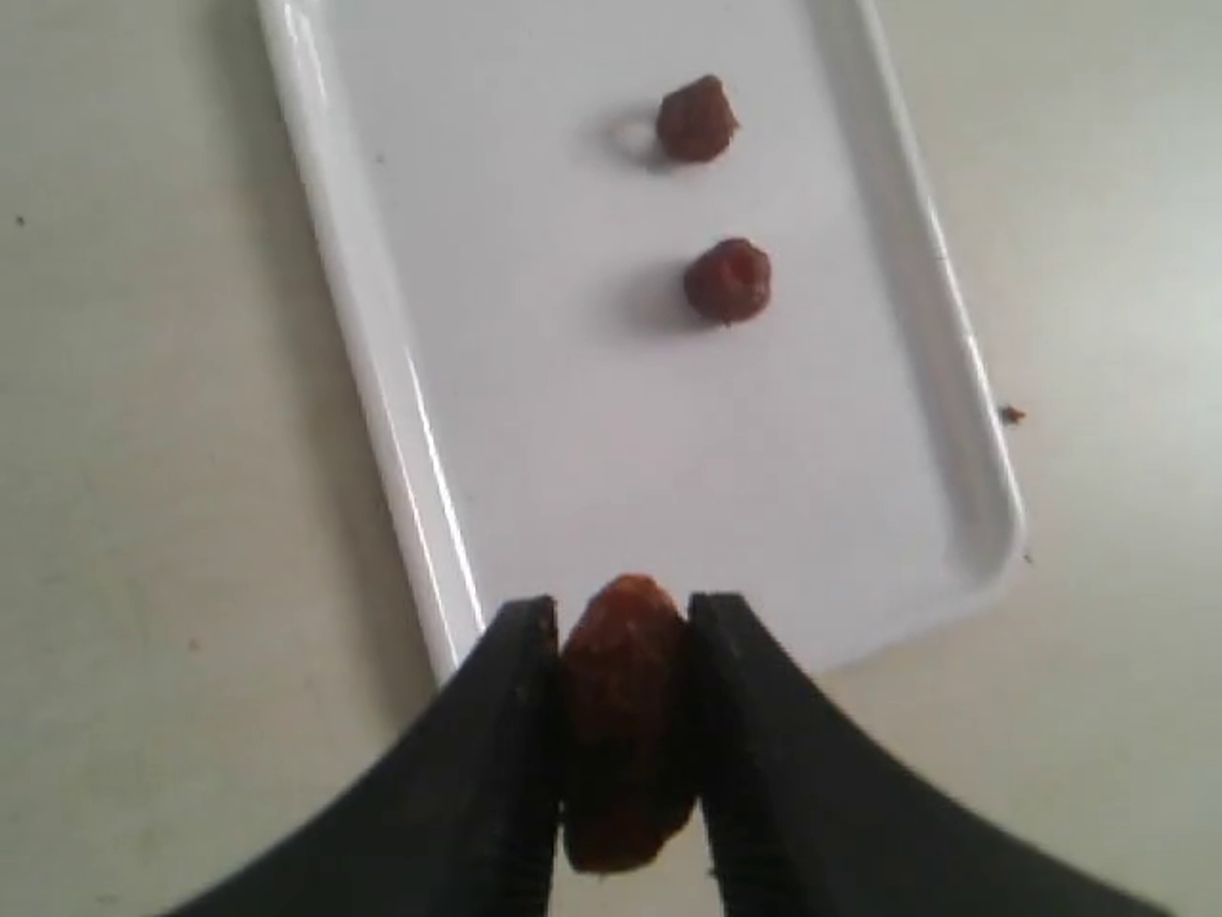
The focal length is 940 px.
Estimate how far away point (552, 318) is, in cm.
28.5
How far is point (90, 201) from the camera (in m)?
0.26
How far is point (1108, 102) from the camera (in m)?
0.35
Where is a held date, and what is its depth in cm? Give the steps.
Position in the image: (625, 734)
Edge pixels: (563, 726), (689, 721)
Span in pixels = sqrt((689 - 563)**2 + (726 - 721)**2) = 126 px
Actual span ~ 1.4 cm
Depth = focal length * actual span / span in pixels = 940 * 1.4 / 126 = 10.4 cm
